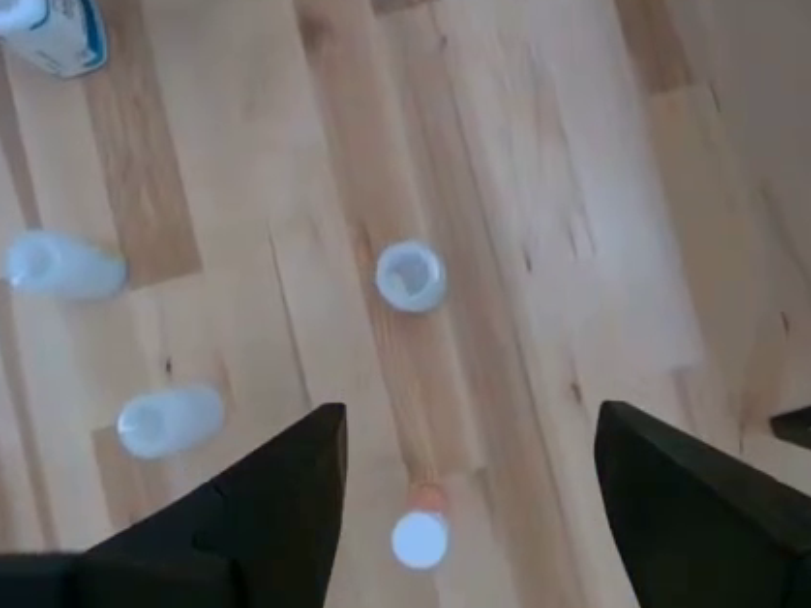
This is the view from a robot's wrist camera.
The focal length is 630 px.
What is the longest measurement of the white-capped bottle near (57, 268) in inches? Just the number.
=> 2.4
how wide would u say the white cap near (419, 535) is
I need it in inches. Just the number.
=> 1.0
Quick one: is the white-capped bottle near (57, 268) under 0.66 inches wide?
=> Nope
